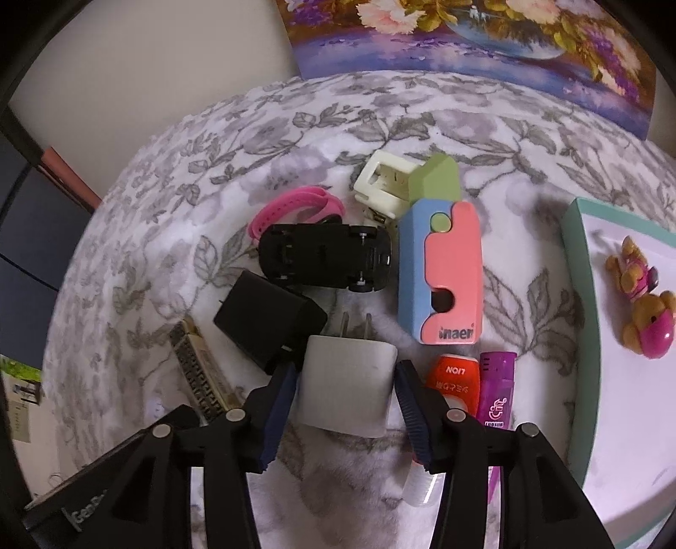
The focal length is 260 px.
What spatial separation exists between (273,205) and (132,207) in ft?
1.021

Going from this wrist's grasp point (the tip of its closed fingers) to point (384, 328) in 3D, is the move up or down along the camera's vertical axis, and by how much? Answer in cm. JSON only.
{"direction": "up", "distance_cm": 2.0}

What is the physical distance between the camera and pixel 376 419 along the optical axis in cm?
10.0

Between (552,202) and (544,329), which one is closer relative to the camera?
(544,329)

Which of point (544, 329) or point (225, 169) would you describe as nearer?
point (544, 329)

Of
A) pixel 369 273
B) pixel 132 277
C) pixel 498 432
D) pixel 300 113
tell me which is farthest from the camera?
pixel 300 113

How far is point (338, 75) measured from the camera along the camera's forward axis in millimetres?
278

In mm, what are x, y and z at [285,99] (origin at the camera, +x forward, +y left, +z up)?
(281, 81, 280)

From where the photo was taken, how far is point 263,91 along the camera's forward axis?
12.67 inches

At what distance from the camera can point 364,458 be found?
0.378ft

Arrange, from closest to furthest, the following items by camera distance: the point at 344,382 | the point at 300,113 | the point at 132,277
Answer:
the point at 344,382 → the point at 132,277 → the point at 300,113

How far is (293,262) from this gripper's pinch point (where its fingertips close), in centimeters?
6.3

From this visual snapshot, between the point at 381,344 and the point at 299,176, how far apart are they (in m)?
0.162

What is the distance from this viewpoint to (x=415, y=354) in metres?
0.129

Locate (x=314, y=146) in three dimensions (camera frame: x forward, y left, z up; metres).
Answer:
(0.193, 0.025, 0.129)

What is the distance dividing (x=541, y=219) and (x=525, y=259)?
4.1cm

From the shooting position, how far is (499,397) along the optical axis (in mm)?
101

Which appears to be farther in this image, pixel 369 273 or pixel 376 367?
pixel 369 273

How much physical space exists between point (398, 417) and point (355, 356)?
0.044m

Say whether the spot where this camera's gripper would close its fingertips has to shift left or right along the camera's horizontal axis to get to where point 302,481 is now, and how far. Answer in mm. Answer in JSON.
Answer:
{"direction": "left", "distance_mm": 24}

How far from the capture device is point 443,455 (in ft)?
0.201

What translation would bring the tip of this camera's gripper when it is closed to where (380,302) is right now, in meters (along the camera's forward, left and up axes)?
(0.015, -0.020, 0.034)

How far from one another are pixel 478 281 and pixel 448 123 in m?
0.162

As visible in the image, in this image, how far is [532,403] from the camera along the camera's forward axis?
0.102 meters

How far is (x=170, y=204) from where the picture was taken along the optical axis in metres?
0.247

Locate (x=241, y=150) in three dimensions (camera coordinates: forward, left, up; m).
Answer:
(0.247, 0.117, 0.169)

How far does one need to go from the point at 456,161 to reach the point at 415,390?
0.172 metres
